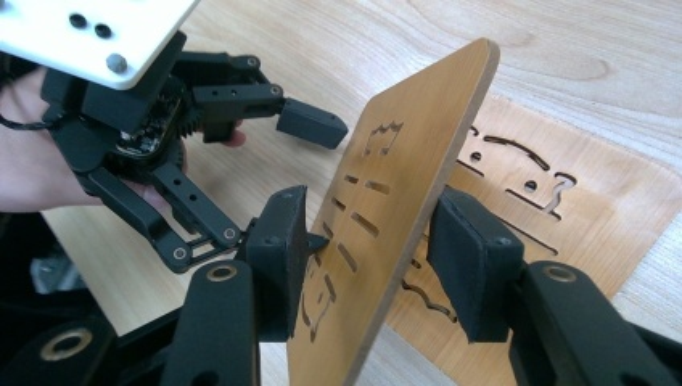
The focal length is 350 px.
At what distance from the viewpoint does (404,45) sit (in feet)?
0.743

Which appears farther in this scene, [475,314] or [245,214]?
[245,214]

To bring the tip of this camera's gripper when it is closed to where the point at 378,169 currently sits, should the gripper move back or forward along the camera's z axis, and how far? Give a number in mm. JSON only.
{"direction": "forward", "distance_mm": 19}

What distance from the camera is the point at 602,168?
6.47 inches

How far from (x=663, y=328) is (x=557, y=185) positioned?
0.244 ft

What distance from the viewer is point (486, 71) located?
83 mm

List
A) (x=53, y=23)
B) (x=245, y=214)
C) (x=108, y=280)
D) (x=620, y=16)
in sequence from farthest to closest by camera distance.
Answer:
(x=108, y=280)
(x=245, y=214)
(x=620, y=16)
(x=53, y=23)

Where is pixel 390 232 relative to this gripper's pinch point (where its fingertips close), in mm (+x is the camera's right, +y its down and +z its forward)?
(5, 4, -18)

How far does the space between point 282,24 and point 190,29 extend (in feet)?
0.347

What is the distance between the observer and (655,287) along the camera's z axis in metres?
0.156

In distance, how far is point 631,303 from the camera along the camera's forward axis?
0.158 m

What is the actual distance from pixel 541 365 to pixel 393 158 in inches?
2.83

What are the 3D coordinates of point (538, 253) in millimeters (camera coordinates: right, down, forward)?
(97, 30, 171)

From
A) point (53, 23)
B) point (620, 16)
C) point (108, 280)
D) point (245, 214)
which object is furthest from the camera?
point (108, 280)

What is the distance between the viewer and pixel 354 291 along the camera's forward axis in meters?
0.100

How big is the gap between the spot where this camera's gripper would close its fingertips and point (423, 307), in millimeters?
101

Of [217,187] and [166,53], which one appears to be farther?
[217,187]

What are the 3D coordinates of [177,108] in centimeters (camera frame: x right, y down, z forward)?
(-7.9, -4.1, 16.9)

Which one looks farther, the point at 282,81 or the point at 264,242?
the point at 282,81

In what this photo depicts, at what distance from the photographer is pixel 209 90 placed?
0.184 metres

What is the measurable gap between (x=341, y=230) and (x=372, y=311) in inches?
2.58

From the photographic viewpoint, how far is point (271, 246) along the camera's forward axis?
2.76 inches

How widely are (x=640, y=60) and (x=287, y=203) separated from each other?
19.3 centimetres

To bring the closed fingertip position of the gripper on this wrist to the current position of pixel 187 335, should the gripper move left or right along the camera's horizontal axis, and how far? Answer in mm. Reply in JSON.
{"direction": "left", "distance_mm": 32}

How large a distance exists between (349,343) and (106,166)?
13.4 centimetres

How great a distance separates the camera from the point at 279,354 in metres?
0.231

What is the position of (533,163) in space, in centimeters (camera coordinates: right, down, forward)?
(9.8, -1.5, 17.7)
